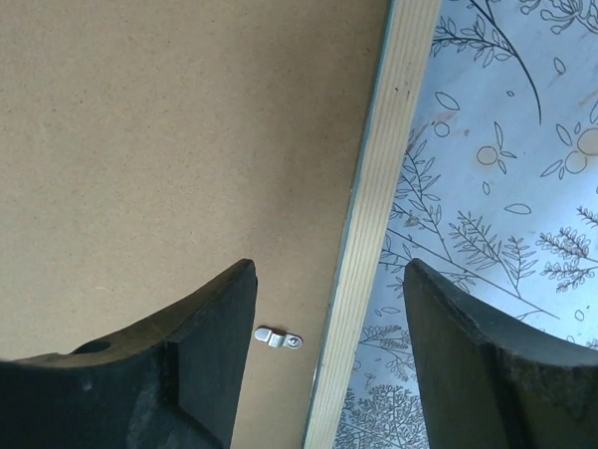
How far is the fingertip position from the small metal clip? It measures 77 mm.
